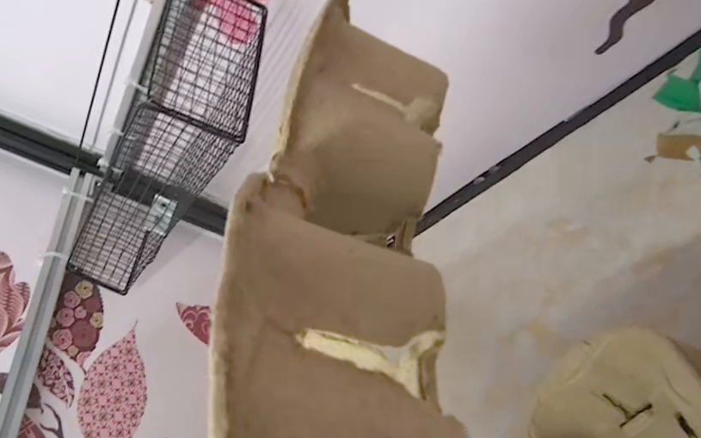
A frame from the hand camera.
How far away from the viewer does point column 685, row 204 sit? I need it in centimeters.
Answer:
52.4 centimeters
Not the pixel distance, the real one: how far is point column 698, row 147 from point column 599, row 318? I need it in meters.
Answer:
0.279 meters
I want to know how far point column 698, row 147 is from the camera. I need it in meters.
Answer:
0.292 meters
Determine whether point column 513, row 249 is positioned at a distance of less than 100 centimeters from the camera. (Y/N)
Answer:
Y
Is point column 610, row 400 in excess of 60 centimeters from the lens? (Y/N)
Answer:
N
